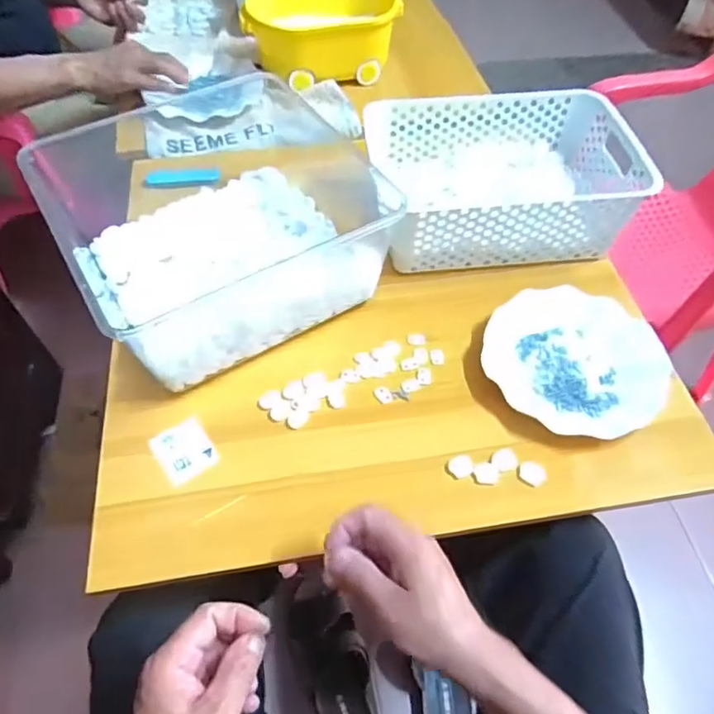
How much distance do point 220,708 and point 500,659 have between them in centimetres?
18.1

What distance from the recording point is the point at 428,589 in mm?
378

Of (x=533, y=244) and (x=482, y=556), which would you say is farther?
(x=533, y=244)

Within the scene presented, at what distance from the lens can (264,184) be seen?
72.2cm

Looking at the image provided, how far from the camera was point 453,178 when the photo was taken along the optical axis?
2.350ft

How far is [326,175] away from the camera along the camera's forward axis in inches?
28.07

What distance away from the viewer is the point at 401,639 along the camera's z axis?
0.370 m

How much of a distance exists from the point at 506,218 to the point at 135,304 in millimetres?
416

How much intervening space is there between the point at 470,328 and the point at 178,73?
0.609 metres

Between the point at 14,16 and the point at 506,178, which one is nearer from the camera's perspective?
the point at 506,178

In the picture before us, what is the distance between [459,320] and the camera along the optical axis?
2.055 ft

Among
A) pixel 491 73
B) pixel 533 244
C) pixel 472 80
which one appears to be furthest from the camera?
pixel 491 73

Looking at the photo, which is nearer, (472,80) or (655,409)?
(655,409)

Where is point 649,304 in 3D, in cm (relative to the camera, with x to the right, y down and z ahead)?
(57.8, -10.3, 109.1)

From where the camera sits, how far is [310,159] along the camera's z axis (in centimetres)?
71.3

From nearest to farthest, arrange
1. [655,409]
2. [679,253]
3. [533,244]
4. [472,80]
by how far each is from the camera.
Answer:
[655,409] < [533,244] < [472,80] < [679,253]

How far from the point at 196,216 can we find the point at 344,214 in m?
0.188

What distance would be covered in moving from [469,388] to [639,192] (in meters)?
0.285

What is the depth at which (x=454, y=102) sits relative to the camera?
27.27 inches

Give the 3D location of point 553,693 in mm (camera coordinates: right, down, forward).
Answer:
(129, 222, 365)

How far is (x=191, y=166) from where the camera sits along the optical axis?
773 millimetres

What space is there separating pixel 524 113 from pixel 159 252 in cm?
49.6

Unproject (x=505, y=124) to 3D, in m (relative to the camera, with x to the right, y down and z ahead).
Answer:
(0.193, -0.303, 0.722)
